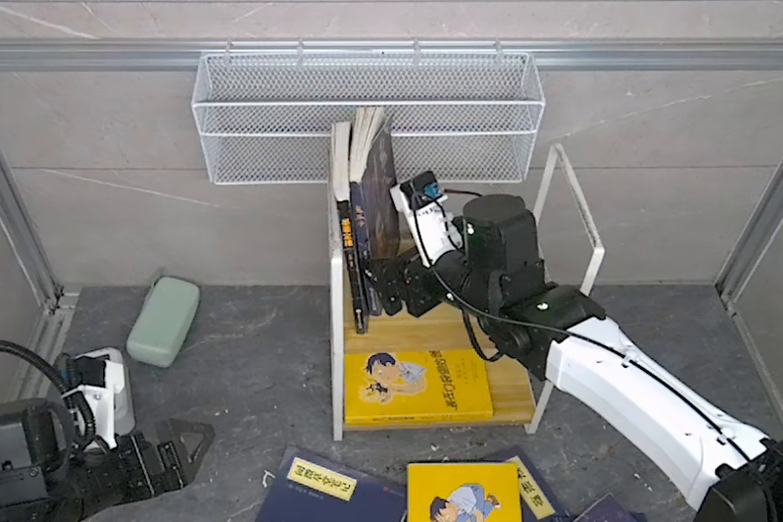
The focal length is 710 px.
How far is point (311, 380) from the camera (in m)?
1.109
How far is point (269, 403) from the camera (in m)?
1.083
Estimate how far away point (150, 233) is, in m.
1.190
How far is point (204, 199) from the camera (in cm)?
114.0
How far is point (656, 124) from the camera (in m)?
1.040
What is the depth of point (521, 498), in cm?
94.3
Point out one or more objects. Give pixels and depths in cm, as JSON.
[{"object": "white wire mesh basket", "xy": [259, 128], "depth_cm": 90.4}, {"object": "mint green case", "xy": [160, 331], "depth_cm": 113.1}, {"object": "white digital clock", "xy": [100, 387], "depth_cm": 68.8}, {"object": "yellow book on lower shelf", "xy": [418, 385], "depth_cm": 104.6}]
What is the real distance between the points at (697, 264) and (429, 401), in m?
0.588
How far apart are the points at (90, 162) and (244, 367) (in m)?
0.387
